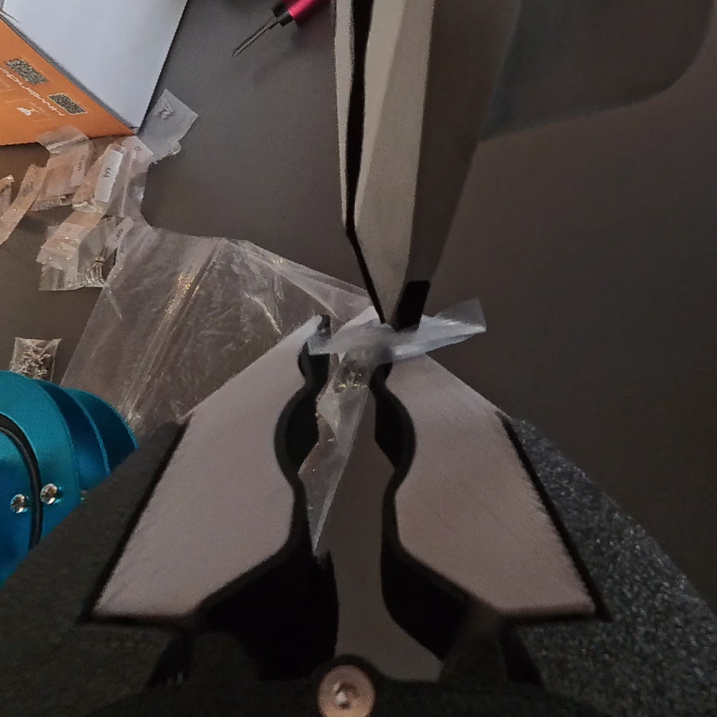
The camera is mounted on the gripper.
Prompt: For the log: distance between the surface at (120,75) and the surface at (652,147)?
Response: About 28.6 cm

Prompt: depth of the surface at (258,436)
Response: About 9.1 cm

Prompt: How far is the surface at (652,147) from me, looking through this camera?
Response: About 18.5 cm

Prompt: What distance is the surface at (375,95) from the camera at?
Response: About 8.5 cm

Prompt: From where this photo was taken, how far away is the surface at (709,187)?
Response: About 17.4 cm

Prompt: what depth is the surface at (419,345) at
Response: About 12.2 cm

